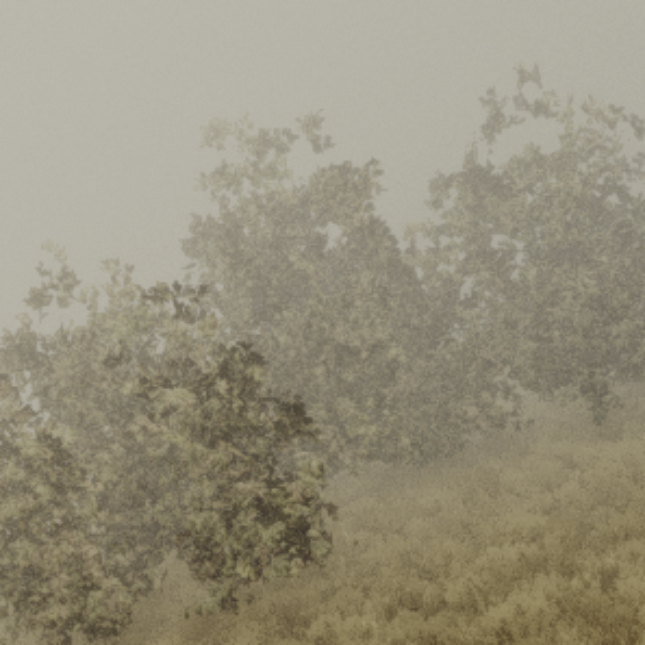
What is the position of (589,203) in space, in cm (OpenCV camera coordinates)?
(515, -218, 1614)

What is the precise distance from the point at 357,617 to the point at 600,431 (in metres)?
8.25

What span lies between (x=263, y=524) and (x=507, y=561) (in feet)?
9.24

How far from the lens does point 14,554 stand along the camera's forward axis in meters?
7.85

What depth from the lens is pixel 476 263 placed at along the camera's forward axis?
50.5 feet

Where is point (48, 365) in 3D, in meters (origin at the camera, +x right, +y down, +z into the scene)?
(-4.03, 0.61, 9.78)

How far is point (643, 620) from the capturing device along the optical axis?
6.26 metres

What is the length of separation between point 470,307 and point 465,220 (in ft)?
5.75

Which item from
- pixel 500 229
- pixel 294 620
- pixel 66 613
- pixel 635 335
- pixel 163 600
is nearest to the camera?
pixel 66 613

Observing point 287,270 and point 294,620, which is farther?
point 287,270

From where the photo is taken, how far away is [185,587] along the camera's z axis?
33.0ft

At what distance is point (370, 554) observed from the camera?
32.0 ft

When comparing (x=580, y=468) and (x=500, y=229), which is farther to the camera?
(x=500, y=229)

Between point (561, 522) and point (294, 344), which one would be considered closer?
point (561, 522)

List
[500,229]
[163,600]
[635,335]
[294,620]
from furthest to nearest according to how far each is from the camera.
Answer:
[500,229]
[635,335]
[163,600]
[294,620]

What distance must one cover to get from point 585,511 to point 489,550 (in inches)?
106

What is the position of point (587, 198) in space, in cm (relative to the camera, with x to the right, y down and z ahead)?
(468, -208, 1481)

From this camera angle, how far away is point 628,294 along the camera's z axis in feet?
50.8

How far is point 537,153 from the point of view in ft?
48.9

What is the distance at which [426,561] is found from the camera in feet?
29.9

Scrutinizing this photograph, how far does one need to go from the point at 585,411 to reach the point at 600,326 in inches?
76.4

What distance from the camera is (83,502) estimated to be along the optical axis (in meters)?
10.2

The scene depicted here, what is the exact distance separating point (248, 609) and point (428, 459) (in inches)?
334
